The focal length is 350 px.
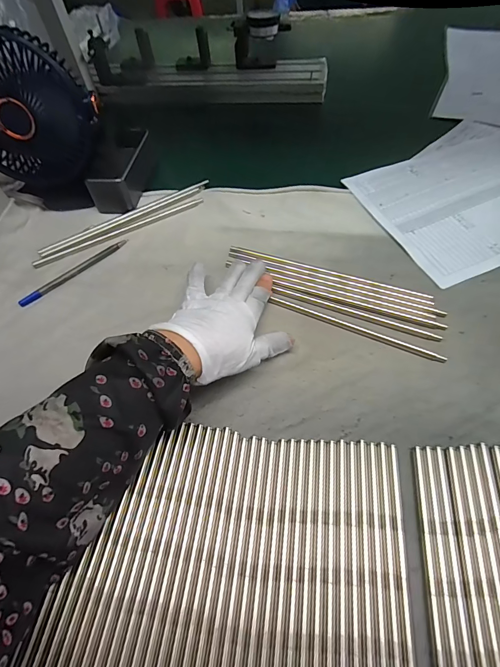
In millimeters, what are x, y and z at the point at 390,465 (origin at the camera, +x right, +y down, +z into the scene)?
(109, 102, 271)

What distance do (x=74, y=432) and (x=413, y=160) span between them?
533 mm

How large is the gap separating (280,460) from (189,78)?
697 mm

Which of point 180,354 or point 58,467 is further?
point 180,354

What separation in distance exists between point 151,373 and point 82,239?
0.303 metres

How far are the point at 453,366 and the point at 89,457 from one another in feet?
0.990

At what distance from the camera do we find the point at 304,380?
0.318m

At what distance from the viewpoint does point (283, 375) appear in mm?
322

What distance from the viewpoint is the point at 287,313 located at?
14.02 inches

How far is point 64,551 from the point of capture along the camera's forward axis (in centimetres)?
21.9

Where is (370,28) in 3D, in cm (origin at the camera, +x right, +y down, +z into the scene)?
(28.1, -71.2, 81.5)

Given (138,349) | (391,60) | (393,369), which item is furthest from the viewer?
(391,60)

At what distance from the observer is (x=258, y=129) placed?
2.322ft

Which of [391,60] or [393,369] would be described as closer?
[393,369]

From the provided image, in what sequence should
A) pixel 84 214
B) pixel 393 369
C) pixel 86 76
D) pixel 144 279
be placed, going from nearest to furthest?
pixel 393 369 → pixel 144 279 → pixel 84 214 → pixel 86 76

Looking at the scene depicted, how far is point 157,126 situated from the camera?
0.617 m

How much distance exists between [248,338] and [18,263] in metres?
0.326

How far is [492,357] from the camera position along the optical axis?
1.047ft

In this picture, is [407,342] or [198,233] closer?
[407,342]

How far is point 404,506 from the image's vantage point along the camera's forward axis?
256 mm

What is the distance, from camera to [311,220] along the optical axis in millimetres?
438

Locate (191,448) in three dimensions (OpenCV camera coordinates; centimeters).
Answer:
(-4.8, 9.5, 29.0)

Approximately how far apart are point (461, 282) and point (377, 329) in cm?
11.0
